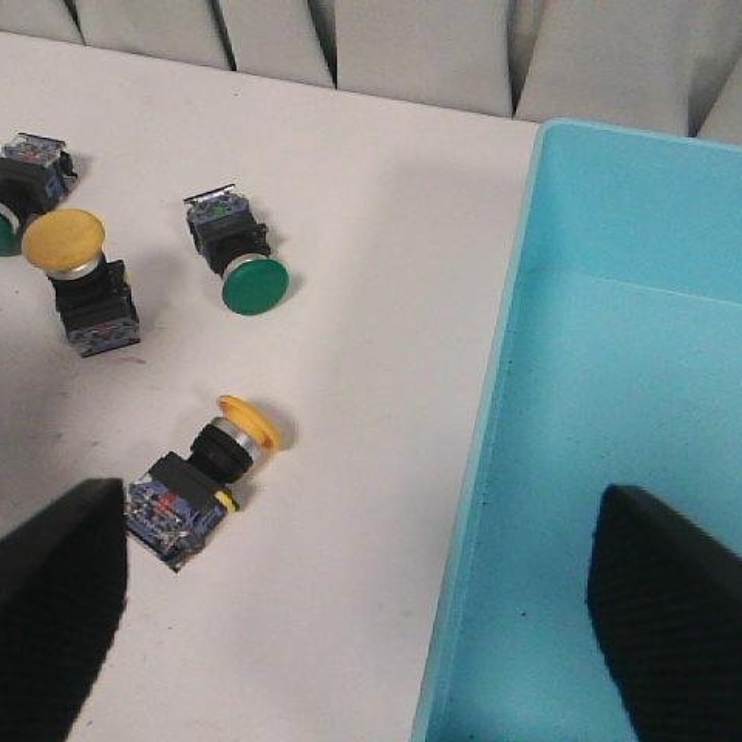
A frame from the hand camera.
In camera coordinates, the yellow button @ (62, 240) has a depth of 0.37 metres.
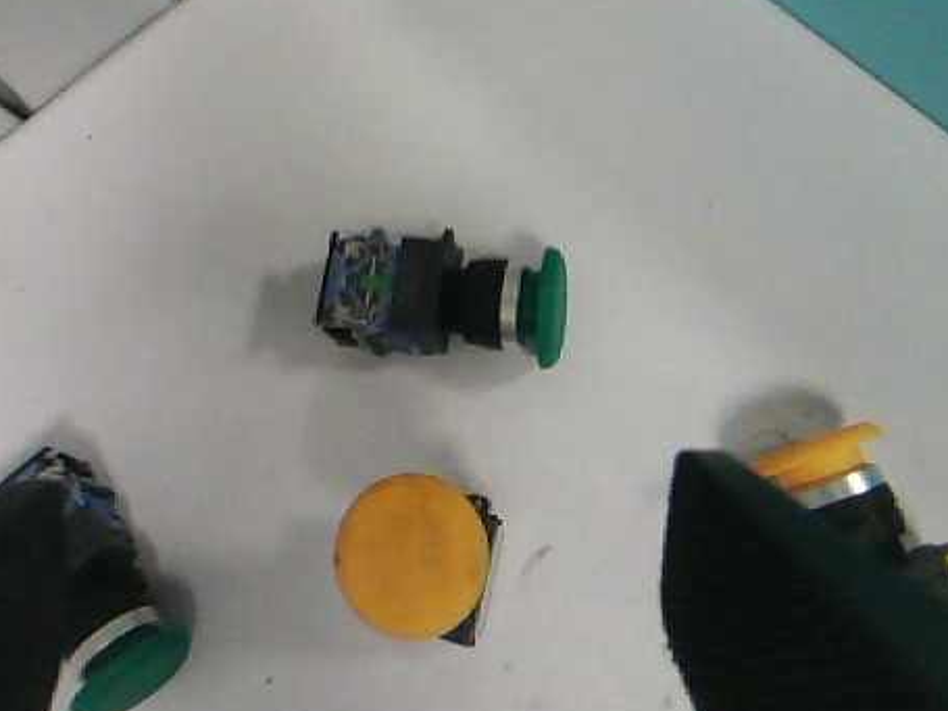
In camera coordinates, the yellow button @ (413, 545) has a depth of 0.25 metres.
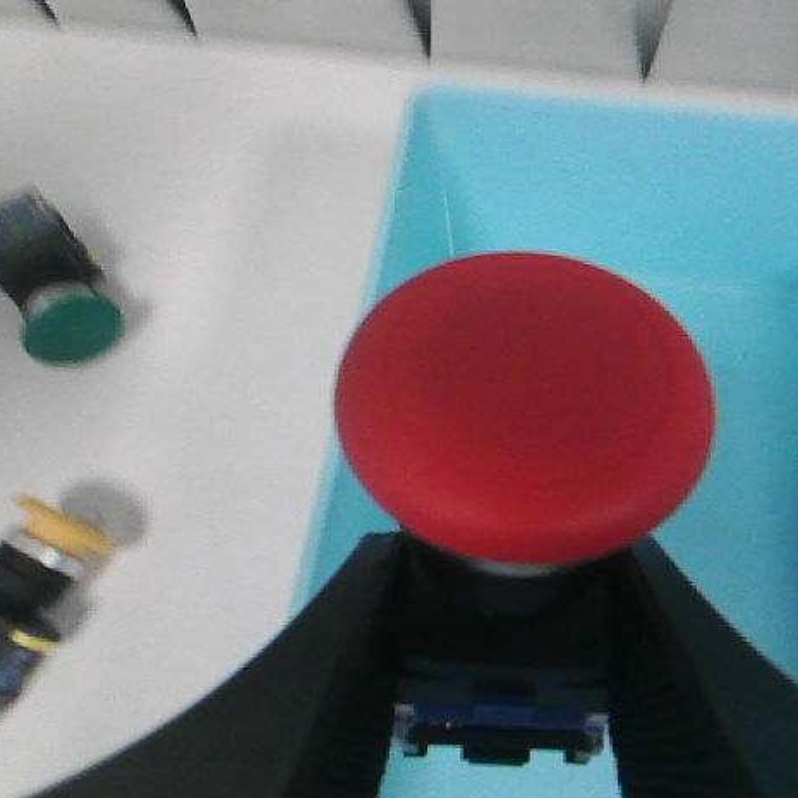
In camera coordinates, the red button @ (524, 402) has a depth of 0.08 metres.
